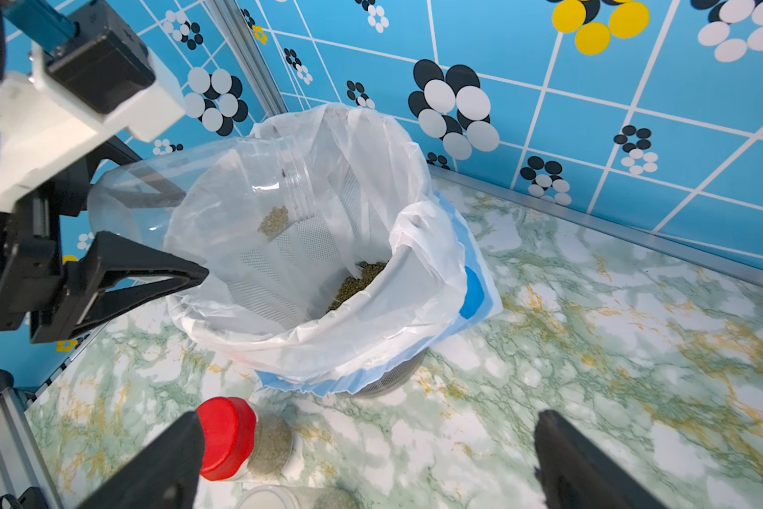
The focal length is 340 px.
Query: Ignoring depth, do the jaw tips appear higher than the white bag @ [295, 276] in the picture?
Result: No.
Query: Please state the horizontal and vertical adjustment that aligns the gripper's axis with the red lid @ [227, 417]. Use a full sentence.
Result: Move the gripper 13.9 cm to the left and 22.5 cm down.
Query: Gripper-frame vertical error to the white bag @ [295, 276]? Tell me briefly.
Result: It's 16.4 cm down.
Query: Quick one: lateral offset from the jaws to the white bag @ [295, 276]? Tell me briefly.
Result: Should be 9.0 cm to the left.
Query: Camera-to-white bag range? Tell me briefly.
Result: Somewhere near 46.0 cm.
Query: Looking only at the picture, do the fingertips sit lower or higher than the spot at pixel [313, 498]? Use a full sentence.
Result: In the picture, the fingertips appear higher than the spot at pixel [313, 498].
